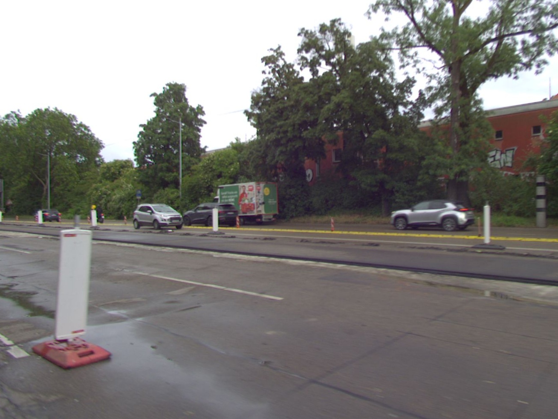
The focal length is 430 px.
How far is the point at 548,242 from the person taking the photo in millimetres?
13865

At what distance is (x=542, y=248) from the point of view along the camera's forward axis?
40.2 ft

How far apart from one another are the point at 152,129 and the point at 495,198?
34635mm

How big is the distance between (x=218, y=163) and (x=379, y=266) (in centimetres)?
2864

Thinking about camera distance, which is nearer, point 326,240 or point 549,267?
point 549,267

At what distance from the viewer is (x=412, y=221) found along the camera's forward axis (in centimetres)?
2096

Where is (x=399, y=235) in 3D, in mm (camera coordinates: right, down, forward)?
(5559, 1175, 19261)

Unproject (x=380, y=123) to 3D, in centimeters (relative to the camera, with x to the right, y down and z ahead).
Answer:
(624, -512, 2551)

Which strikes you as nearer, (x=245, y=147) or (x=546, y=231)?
(x=546, y=231)

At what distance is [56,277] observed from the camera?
10.7 meters

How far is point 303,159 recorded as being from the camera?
28885mm

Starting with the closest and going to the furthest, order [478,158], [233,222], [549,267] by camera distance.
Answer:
[549,267]
[478,158]
[233,222]

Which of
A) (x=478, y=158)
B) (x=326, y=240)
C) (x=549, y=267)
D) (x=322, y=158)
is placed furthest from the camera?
(x=322, y=158)

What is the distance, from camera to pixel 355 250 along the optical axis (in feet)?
43.4

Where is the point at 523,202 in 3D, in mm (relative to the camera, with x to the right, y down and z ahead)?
(13193, -357, 22040)

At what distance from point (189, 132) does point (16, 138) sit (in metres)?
35.5

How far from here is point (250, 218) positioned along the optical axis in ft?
98.3

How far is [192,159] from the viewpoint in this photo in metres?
47.0

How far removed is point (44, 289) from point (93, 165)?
71546 mm

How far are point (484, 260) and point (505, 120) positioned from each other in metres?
22.9

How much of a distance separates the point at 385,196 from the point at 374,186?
4.41 ft

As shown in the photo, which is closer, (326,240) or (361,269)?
(361,269)

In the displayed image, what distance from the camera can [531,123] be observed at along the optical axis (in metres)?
27.3
